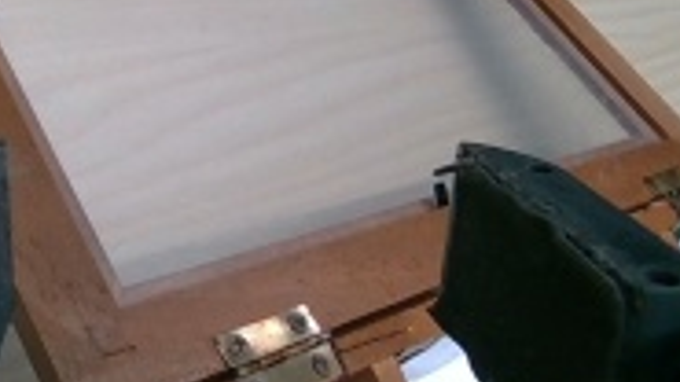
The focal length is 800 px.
what is distance between the spot at column 523, row 67 and the spot at column 163, row 218
In inches, please.
Answer: 8.1
I'm trying to figure out if the spot at column 531, row 372 or the spot at column 545, row 5 is closer to the camera. Which?
Answer: spot at column 531, row 372
distance from camera to the spot at column 523, row 67 in inches?
Answer: 14.4
Depth of the spot at column 527, row 372 from the viewer in inches?
Answer: 3.6
is the spot at column 163, row 218 further away than 5 in from cam
Answer yes or no.
Answer: yes
Say the depth of the spot at column 487, row 258. In inches, please.
Answer: 3.8
